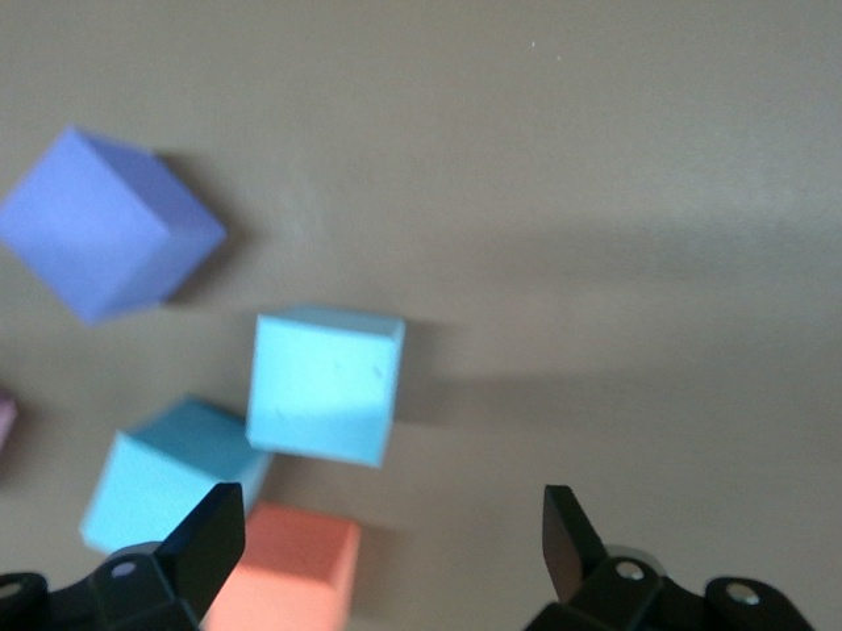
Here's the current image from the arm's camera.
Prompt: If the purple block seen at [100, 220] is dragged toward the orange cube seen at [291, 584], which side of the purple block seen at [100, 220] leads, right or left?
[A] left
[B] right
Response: B

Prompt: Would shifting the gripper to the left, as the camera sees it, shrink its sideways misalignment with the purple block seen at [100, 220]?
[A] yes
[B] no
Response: A

